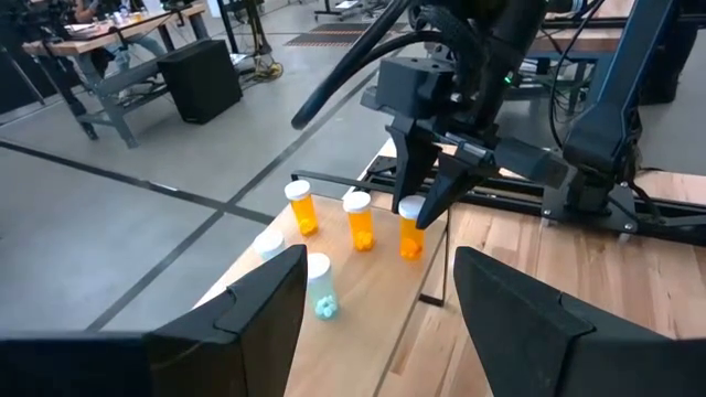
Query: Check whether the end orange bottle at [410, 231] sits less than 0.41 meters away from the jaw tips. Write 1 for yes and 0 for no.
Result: 1
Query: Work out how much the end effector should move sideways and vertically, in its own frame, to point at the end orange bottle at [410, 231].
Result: 0.040 meters to the right and 0.082 meters down
